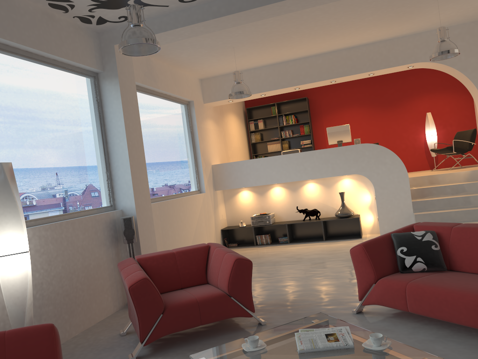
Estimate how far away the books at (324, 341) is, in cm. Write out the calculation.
Endpoints: (296, 342), (351, 336)
Physical size ≈ 36.6 cm
Size in pixels = √((351 − 296)² + (342 − 336)²) = 55 px
Focal length ≈ 410 px
Distance = focal length × physical size ÷ size in pixels = 410 × 36.6 ÷ 55 = 272.8 cm
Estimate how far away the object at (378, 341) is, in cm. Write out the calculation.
Endpoints: (362, 343), (391, 343)
Physical size ≈ 17.4 cm
Size in pixels = 391 − 362 = 29 px
Distance = focal length × physical size ÷ size in pixels = 410 × 17.4 ÷ 29 = 246.0 cm
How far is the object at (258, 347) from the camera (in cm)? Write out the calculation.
Endpoints: (242, 347), (264, 342)
Physical size ≈ 15.0 cm
Size in pixels = √((264 − 242)² + (347 − 342)²) = 23 px
Distance = focal length × physical size ÷ size in pixels = 410 × 15.0 ÷ 23 = 267.4 cm
